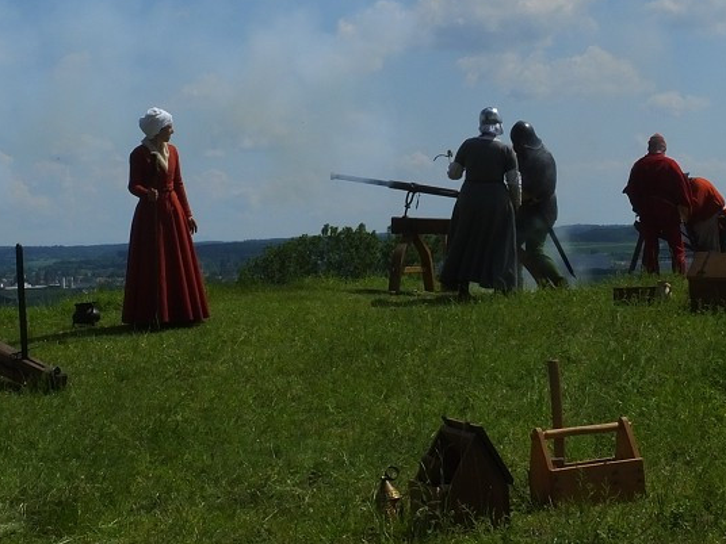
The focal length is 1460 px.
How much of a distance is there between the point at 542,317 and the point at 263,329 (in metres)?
2.70

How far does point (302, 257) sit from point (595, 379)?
1723 centimetres

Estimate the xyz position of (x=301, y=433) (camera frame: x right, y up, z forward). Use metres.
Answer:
(-0.35, -0.93, 8.42)

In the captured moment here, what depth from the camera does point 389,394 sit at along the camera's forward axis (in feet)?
30.5

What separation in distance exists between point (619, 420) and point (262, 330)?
725cm

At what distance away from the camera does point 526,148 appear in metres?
17.2

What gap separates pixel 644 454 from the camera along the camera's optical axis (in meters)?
6.93

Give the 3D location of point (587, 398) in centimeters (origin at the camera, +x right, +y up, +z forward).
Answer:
(127, -72, 839)

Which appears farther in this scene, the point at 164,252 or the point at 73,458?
the point at 164,252

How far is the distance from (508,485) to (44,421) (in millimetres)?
4339

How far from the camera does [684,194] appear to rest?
56.6ft

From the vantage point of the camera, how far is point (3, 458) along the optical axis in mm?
8325

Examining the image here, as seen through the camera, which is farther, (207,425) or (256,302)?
(256,302)

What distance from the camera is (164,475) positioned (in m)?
7.67

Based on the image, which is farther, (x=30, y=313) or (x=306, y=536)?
(x=30, y=313)

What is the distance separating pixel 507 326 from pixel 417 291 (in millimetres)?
6372

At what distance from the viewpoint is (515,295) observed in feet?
46.0

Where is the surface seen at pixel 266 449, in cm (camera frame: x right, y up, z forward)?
(-53, -97, 802)

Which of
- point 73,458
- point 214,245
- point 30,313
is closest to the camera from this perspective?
point 73,458

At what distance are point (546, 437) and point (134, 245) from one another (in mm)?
8446

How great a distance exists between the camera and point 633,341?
10.3 meters

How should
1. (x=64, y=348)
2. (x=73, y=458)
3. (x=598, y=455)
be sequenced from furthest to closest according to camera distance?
(x=64, y=348) > (x=73, y=458) > (x=598, y=455)

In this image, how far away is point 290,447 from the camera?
8.01 m
